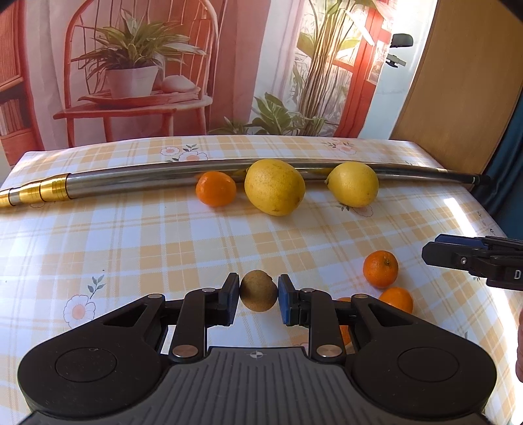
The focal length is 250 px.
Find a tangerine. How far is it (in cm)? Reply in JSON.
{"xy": [215, 188], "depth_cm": 23.3}
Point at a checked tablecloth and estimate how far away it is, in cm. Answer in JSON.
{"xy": [147, 248], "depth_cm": 20.0}
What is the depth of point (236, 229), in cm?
23.3
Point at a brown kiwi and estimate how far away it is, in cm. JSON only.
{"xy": [257, 289], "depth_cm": 13.2}
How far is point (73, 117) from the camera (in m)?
0.49
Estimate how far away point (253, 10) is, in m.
0.42
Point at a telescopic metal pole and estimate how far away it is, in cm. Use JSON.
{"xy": [131, 180], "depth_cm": 23.4}
